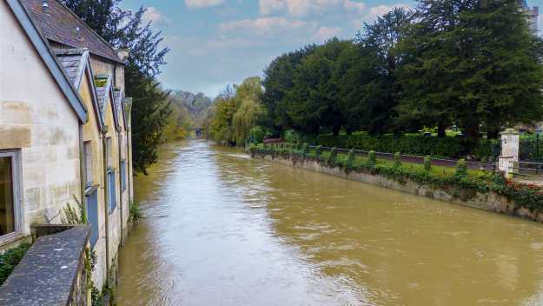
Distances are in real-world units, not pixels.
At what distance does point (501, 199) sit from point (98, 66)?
54.4ft

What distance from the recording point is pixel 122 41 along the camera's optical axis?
76.6ft

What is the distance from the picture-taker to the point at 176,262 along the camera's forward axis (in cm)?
1184

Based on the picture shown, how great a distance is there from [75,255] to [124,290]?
21.0 ft

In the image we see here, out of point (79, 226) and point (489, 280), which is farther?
point (489, 280)

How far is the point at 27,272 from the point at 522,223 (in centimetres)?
1698

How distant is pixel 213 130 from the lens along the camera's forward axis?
7456 cm

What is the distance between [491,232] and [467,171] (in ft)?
18.3

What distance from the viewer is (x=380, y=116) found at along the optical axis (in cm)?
3375

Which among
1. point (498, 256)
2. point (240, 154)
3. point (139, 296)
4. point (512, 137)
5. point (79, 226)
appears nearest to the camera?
point (79, 226)

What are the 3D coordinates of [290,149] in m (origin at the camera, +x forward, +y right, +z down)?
(40.22, 1.82, -0.29)

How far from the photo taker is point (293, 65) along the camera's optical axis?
51969 mm

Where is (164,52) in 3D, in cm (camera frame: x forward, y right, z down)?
(2548, -645, -605)

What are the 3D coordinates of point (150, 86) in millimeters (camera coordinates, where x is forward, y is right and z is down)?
(25469, -7280, -4006)

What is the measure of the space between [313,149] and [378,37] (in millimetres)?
11417

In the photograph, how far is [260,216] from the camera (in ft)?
58.1

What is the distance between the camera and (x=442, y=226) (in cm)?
1596

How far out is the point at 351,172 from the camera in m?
29.3

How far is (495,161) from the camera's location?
20.1 meters

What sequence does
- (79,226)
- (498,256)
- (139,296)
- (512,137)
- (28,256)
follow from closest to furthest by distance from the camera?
(28,256) → (79,226) → (139,296) → (498,256) → (512,137)

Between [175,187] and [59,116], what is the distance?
20.1 meters

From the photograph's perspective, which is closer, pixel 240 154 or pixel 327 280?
pixel 327 280

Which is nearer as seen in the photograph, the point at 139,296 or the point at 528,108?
the point at 139,296
